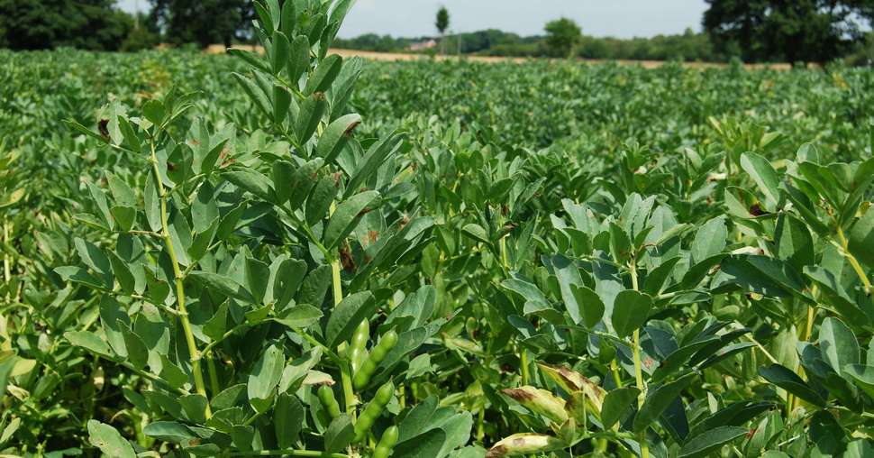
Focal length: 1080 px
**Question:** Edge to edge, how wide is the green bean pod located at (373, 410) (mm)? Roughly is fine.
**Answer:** 19 mm.

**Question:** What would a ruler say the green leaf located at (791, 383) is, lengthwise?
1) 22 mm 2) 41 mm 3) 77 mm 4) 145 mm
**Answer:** 3

